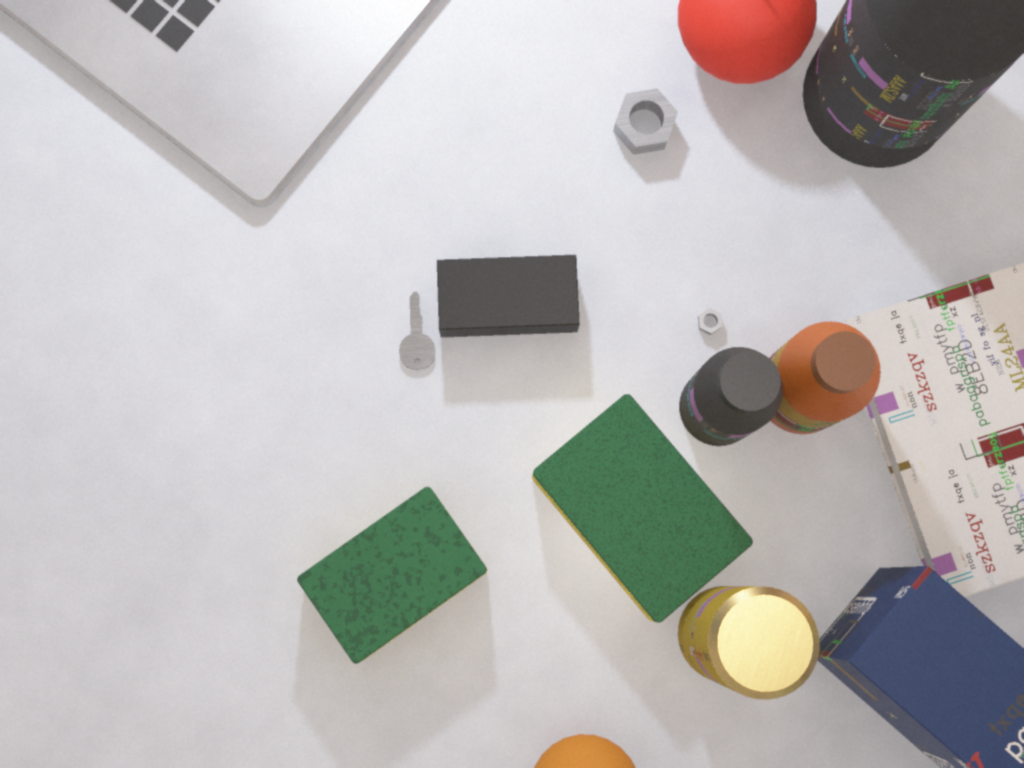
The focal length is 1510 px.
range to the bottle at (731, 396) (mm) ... 747
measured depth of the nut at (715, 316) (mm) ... 863
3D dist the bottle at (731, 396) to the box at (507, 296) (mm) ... 155
